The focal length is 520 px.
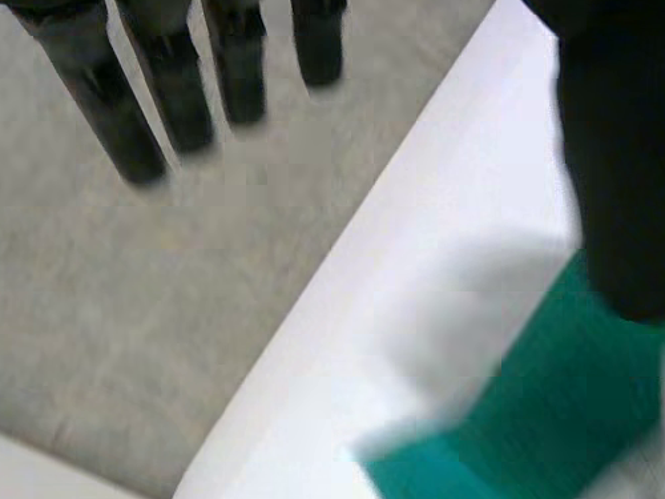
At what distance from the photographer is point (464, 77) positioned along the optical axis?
50.1 cm

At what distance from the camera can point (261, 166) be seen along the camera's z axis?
1.752 ft

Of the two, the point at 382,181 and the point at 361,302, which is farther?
the point at 382,181

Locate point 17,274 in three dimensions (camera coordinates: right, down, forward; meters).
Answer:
(-0.305, 0.025, 0.502)

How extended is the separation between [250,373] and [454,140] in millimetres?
315

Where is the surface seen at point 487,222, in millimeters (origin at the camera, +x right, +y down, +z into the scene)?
(96, -16, 323)

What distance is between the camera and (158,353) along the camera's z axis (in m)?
0.541

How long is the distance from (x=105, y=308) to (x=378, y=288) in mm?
293

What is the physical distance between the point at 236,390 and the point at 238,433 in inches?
3.27

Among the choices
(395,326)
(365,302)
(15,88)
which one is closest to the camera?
(395,326)

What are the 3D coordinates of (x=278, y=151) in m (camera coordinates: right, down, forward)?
(-0.055, -0.099, 0.535)

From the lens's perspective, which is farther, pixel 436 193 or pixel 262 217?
pixel 262 217

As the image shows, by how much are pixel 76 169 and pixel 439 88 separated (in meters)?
0.371

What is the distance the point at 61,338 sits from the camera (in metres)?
0.519

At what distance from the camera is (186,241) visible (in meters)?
0.530

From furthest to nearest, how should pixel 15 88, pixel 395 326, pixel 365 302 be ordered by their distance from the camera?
pixel 15 88, pixel 365 302, pixel 395 326

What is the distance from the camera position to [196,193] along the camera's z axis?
52.5cm

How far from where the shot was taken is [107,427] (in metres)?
0.541

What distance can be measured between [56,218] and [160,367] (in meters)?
0.180

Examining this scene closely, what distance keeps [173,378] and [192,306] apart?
8.1 centimetres

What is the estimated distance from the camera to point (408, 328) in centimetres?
32.9

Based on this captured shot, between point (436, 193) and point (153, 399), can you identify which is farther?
point (153, 399)

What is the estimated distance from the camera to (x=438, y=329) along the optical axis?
11.91 inches
